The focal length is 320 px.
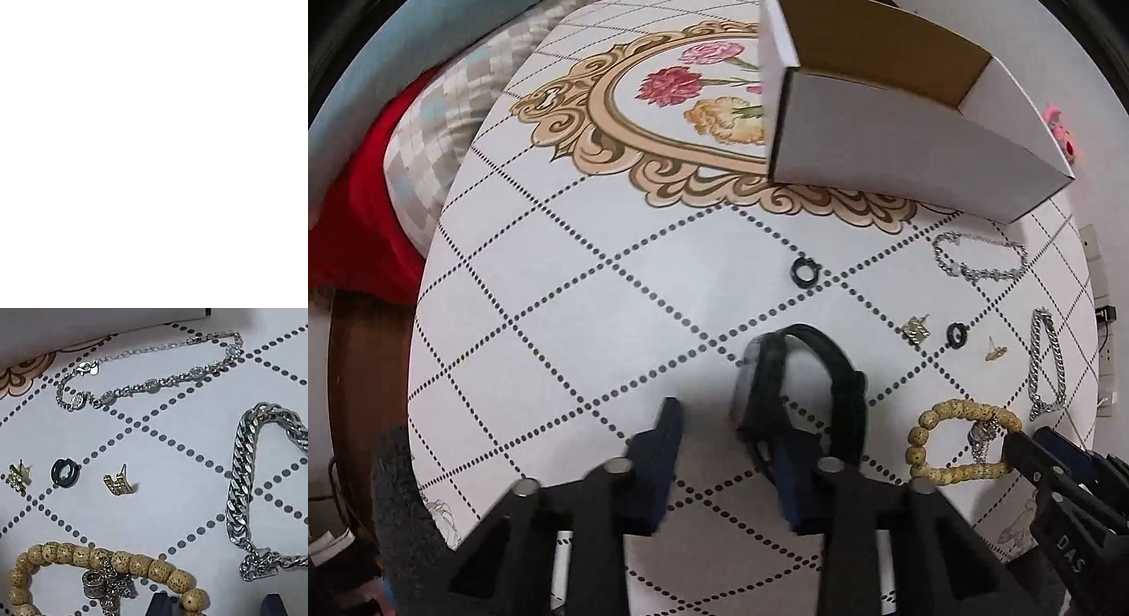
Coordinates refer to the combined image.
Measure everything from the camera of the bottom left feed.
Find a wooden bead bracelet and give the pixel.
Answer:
[104,579]

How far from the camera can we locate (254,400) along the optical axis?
0.454 feet

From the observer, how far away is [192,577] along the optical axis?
0.123m

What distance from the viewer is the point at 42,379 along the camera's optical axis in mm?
174

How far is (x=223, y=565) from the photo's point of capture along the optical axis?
0.122 meters

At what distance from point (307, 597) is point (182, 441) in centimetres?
8.5

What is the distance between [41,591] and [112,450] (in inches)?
2.96

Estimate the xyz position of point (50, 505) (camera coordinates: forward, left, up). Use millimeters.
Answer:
(149, 51, -19)

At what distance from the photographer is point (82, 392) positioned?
162 millimetres

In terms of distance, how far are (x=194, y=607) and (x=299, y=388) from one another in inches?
4.24

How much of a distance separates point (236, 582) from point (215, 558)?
1.3 cm

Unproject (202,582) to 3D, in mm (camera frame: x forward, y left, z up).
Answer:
(122, -19, -49)

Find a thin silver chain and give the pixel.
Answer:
(151, 376)

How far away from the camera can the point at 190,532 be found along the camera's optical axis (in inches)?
5.07

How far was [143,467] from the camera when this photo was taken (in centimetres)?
14.2

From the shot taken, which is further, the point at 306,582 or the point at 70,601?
the point at 70,601

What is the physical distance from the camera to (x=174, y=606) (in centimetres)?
12.1

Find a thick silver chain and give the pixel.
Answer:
(286, 490)

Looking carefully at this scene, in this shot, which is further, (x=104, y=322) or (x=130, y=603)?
(x=104, y=322)
